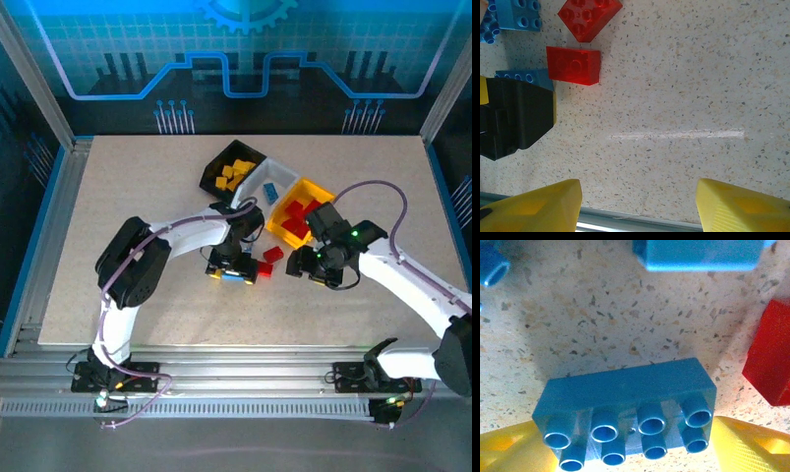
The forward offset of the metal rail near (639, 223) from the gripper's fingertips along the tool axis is 4.0 inches.
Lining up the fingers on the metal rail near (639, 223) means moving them 0.2 inches right and 6.9 inches down.
